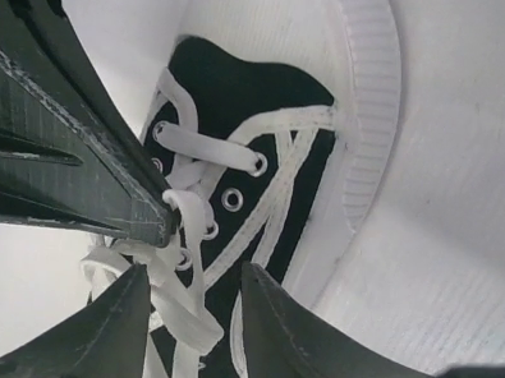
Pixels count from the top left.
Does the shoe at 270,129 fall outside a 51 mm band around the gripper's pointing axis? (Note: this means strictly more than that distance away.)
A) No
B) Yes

A

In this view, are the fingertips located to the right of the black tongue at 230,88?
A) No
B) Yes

A

